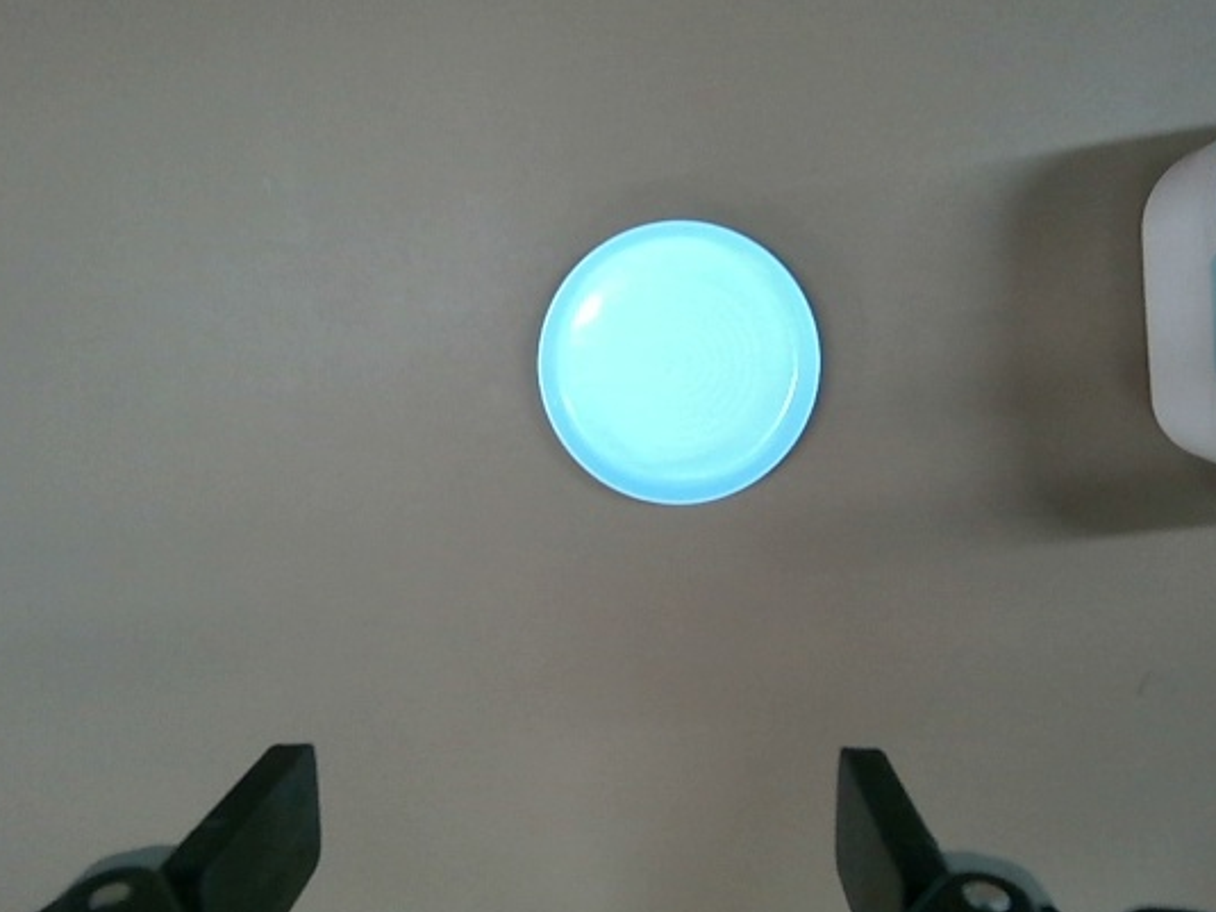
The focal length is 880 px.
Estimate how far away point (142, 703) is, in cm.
66.5
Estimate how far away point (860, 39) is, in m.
0.561
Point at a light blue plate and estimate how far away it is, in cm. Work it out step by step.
Pixel: (678, 342)
Edges: (679, 221), (679, 503)
Size in pixels = 503 − 221 = 282 px
Actual size ≈ 18.6 cm
Distance = focal length × actual size ÷ size in pixels = 880 × 18.6 ÷ 282 = 58.0 cm
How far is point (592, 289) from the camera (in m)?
0.586
